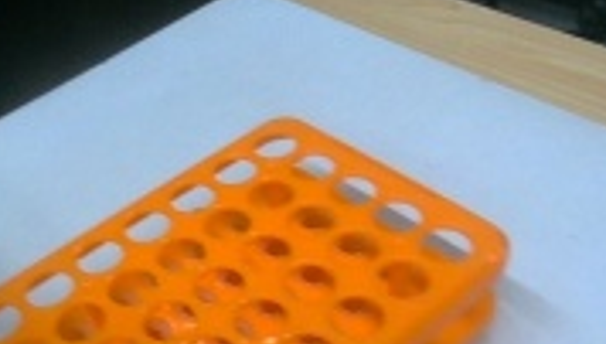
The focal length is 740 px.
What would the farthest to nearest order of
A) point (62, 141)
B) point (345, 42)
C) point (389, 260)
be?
point (345, 42), point (62, 141), point (389, 260)

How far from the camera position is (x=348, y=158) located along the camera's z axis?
30.5 cm

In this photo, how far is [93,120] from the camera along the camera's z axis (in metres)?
0.430

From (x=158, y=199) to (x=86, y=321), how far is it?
62 millimetres

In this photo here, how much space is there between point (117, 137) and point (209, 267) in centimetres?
17.5

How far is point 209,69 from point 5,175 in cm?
13.9

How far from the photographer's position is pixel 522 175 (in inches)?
14.29

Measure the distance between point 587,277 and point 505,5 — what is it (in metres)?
1.334

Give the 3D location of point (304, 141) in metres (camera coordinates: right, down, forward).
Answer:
(0.000, -0.012, 0.317)

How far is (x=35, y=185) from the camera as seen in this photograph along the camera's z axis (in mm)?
387

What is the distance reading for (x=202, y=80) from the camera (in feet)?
1.488

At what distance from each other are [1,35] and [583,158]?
0.927m

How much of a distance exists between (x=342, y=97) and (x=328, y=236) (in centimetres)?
16.8

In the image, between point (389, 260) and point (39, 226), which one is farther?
point (39, 226)

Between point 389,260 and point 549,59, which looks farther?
point 549,59

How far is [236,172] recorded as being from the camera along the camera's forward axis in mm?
335

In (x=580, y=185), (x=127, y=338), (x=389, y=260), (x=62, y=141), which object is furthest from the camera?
(x=62, y=141)

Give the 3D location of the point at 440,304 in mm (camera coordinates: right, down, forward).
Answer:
(45, 44, 244)

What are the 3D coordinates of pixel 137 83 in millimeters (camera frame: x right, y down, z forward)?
(-102, -54, 456)

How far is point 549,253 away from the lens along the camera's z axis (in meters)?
0.323

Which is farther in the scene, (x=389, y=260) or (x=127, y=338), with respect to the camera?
(x=389, y=260)

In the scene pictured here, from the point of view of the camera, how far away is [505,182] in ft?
1.180

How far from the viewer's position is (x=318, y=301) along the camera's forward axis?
24.8 cm
